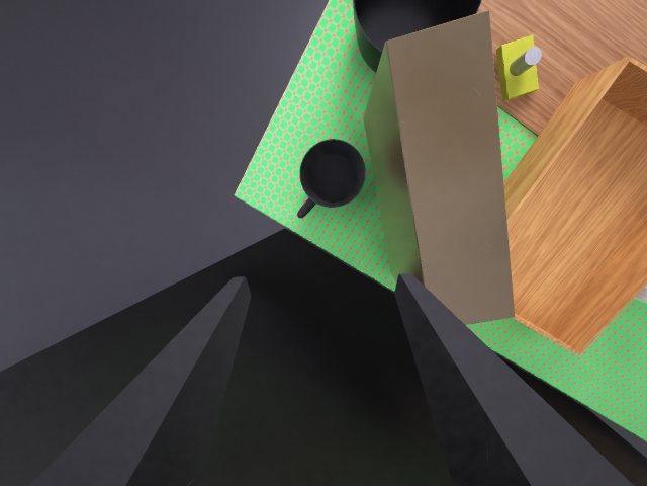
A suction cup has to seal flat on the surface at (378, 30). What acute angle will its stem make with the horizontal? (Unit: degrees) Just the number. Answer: 90
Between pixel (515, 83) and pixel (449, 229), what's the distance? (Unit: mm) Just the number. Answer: 264
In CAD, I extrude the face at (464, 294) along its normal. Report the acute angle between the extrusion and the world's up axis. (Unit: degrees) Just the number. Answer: 0
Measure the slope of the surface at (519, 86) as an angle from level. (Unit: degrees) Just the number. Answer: 0
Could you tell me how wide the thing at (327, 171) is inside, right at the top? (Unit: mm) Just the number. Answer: 79
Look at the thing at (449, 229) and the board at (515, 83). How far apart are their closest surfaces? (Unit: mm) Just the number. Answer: 112
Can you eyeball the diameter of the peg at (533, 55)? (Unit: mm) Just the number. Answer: 19
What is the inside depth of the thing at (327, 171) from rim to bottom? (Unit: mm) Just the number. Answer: 58
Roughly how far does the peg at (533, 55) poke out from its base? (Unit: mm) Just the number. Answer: 24
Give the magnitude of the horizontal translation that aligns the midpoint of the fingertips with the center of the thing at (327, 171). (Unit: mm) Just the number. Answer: 82
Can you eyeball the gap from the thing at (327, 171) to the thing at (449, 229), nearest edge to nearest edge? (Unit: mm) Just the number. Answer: 19
